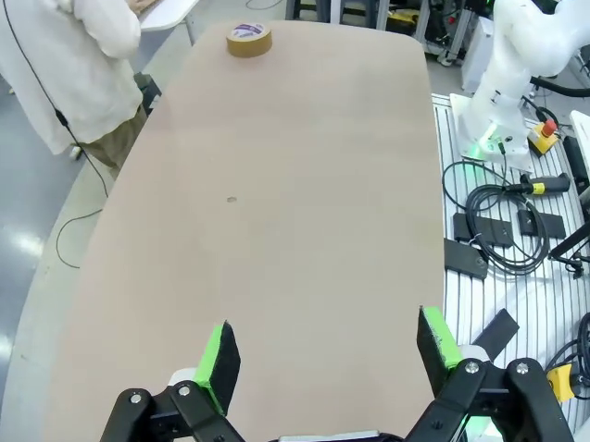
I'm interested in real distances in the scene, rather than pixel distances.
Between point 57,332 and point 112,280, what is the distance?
3.928ft

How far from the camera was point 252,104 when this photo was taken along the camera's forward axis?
0.656 metres

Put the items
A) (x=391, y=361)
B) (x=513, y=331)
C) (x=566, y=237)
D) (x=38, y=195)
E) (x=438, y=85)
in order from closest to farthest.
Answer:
(x=391, y=361) → (x=513, y=331) → (x=566, y=237) → (x=38, y=195) → (x=438, y=85)

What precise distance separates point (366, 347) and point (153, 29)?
3.468 ft

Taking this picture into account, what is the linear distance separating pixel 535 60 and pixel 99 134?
1115 millimetres

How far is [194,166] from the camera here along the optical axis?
0.583 meters

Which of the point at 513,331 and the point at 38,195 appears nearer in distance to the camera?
the point at 513,331

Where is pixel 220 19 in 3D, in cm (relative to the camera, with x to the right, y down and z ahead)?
(-62.0, -168.9, 240.4)

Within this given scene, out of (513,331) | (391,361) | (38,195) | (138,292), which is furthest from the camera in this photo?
(38,195)

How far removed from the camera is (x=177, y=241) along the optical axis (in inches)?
20.31

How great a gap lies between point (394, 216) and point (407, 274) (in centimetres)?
9.9

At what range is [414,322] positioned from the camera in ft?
1.477

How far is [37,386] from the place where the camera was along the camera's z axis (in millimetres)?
1106

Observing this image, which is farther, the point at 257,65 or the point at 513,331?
the point at 257,65

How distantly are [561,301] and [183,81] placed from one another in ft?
3.324

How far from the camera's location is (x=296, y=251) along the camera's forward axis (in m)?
0.505

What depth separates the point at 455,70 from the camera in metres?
2.032

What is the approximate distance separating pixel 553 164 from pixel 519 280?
0.411m

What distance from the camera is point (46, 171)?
66.76 inches

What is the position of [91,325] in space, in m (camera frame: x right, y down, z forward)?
(-0.329, 0.165, 0.449)

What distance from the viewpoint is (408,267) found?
0.489 metres

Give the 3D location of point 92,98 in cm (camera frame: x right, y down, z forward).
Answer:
(-54.6, -33.7, 74.6)

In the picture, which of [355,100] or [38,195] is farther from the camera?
[38,195]
